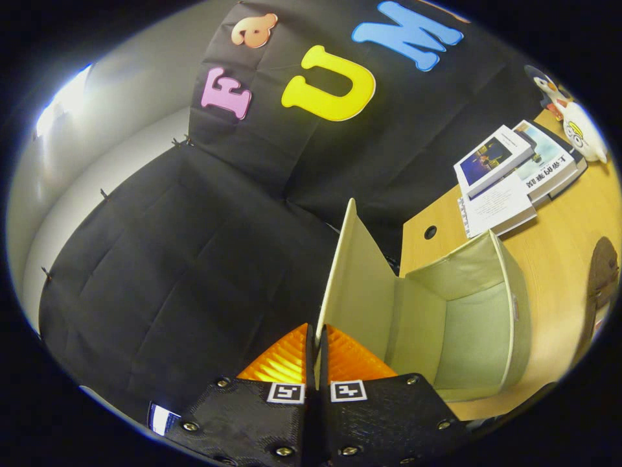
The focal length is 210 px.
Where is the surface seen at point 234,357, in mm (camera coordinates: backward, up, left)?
(-631, -528, 294)

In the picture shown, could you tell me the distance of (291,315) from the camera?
0.803 m

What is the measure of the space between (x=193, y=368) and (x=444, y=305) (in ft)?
2.773

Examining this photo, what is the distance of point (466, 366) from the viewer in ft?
0.741

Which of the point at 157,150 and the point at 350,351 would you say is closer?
the point at 350,351

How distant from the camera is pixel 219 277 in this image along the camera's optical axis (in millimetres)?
778

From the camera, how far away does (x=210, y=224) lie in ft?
2.882

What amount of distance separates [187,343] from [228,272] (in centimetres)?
37.5

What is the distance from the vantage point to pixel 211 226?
87.4 cm

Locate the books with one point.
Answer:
(512,175)

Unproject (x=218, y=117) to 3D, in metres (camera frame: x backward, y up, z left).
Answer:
(-0.864, 0.685, 0.476)

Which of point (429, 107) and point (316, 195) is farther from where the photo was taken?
point (316, 195)

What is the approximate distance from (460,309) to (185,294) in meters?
0.876

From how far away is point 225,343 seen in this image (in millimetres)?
650

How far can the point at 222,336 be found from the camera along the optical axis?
66.2cm

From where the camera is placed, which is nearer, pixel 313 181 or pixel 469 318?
pixel 469 318

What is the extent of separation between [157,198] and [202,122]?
534mm

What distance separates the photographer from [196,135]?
1.014 meters
